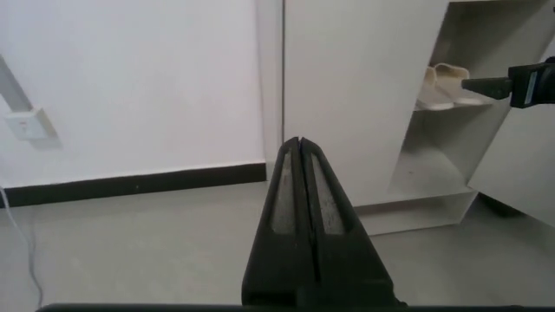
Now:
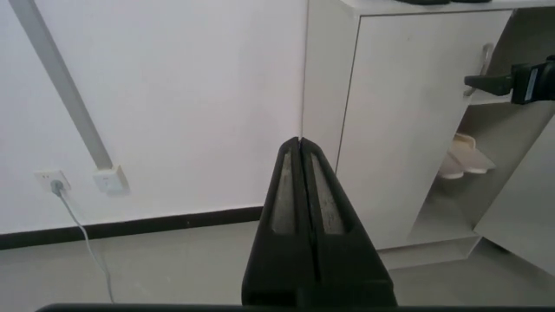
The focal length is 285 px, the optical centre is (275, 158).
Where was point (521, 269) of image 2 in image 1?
[526, 234]
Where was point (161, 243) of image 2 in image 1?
[103, 209]
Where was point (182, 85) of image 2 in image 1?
out of view
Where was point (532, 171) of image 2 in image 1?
hidden
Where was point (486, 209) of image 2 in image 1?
[480, 153]
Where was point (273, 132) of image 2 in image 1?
[224, 67]
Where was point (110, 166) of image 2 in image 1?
[28, 108]
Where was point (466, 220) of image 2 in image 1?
[459, 172]
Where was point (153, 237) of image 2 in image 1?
[94, 204]
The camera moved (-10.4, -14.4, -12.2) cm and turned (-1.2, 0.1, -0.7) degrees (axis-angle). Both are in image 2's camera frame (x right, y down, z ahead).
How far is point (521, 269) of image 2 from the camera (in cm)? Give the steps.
In image 1: (526, 234)
Lens distortion: small
With the camera's turn undone = (526, 234) rotated by (1.2, -0.1, 0.7) degrees = (523, 231)
Shift in y = 231 - 269 = -38 px
Pixels from centre = 231 - 158 = 73 px
Depth = (focal length * move down - pixels from centre * move ahead) / shift = (285 * (-14.4) - 73 * (-12.2)) / (-38) = (-4104 - (-890.6)) / (-38) = -3213.4 / (-38) = 84.6 cm
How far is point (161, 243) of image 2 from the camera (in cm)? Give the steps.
In image 1: (103, 209)
Lens distortion: small
With the camera's turn undone = (103, 209) rotated by (1.2, -0.1, 0.7) degrees = (102, 201)
Shift in x = 102 - 161 = -59 px
Pixels from centre = 102 - 275 = -173 px
Depth = (focal length * move right - pixels from centre * move ahead) / shift = (285 * (-10.4) - (-173) * (-12.2)) / (-59) = (-2964 - 2110.6) / (-59) = -5074.6 / (-59) = 86.0 cm
